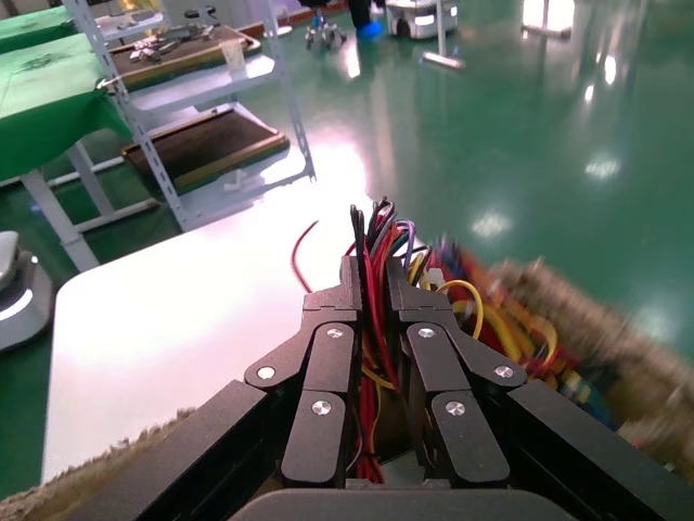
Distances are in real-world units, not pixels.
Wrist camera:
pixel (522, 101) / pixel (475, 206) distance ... 1.07 meters
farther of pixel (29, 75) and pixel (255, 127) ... pixel (255, 127)
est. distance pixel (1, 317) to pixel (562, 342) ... 1.93 meters
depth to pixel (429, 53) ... 3.63 meters
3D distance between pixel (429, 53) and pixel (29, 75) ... 2.90 meters
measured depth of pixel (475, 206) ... 1.99 meters
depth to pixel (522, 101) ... 2.68 meters
